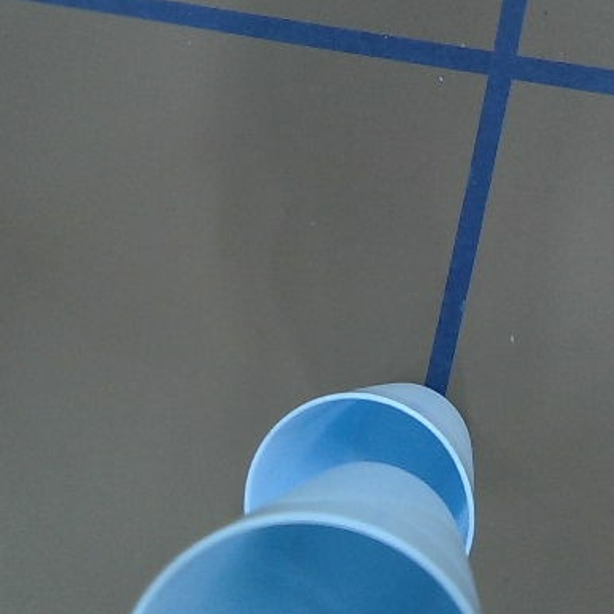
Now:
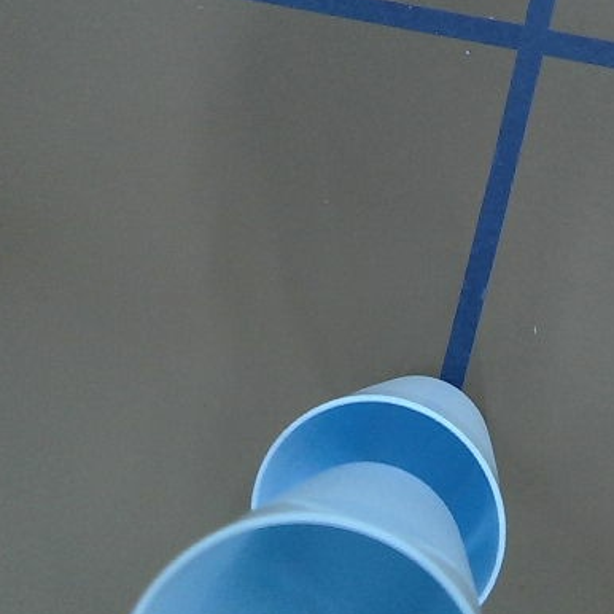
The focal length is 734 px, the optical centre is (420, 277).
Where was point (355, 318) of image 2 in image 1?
[344, 332]
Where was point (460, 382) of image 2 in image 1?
[443, 389]
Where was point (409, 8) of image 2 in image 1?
[385, 38]
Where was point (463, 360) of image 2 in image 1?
[446, 368]
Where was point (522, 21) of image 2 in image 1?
[491, 48]
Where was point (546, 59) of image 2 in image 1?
[515, 83]
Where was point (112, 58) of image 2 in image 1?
[109, 92]
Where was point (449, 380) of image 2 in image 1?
[433, 387]
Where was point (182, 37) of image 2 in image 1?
[173, 71]
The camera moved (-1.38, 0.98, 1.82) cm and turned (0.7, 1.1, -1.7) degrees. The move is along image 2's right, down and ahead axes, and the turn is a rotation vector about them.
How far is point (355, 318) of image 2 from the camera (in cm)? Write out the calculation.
In image 1: (344, 332)
Lens distortion: small
With the camera's turn undone = (344, 332) rotated by (-0.7, -1.1, 1.7) degrees = (328, 339)
Parallax in x = 328 − 355 = -27 px
Pixels from centre = 328 − 420 = -92 px
Depth = (focal length × move right − pixels from centre × move ahead) / parallax = (734 × (-1.38) − (-92) × 1.82) / (-27) = (-1012.92 − (-167.44)) / (-27) = -845.48 / (-27) = 31.3 cm
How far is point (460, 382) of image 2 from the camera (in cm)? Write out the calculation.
In image 1: (443, 389)
Lens distortion: small
With the camera's turn undone = (443, 389) rotated by (-0.7, -1.1, 1.7) degrees = (425, 399)
Parallax in x = 425 − 460 = -35 px
Pixels from centre = 425 − 420 = 5 px
Depth = (focal length × move right − pixels from centre × move ahead) / parallax = (734 × (-1.38) − 5 × 1.82) / (-35) = (-1012.92 − 9.1) / (-35) = -1022.02 / (-35) = 29.2 cm
